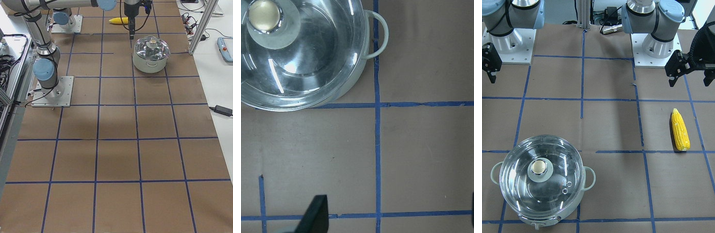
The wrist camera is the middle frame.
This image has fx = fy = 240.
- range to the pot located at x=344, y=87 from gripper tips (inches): 10.0
